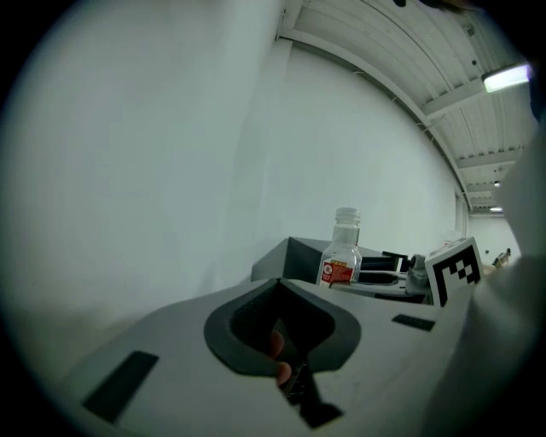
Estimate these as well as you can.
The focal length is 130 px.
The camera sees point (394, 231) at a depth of eighty-two centimetres.
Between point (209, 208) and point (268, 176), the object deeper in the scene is point (268, 176).
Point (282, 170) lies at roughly sixty-five centimetres from the camera.
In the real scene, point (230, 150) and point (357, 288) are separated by fifty-nine centimetres, point to point.
